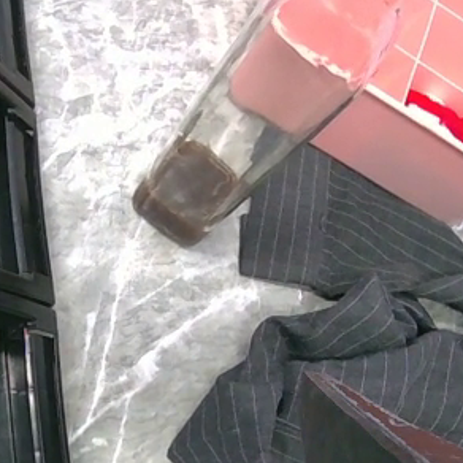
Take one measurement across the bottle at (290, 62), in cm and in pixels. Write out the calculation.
Physical size ≈ 5.3 cm
Opposite edges: (242, 30), (350, 101)
Size in pixels = sqrt((350 - 242)^2 + (101 - 30)^2) = 129 px
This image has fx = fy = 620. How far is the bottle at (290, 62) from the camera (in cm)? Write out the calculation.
Distance = focal length * physical size / size in pixels = 620 * 5.3 / 129 = 25.5 cm
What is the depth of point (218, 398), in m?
0.361
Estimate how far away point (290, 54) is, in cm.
24.0
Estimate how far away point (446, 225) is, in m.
0.469
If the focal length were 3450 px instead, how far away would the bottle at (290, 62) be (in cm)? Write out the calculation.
Distance = focal length * physical size / size in pixels = 3450 * 5.3 / 129 = 141.7 cm
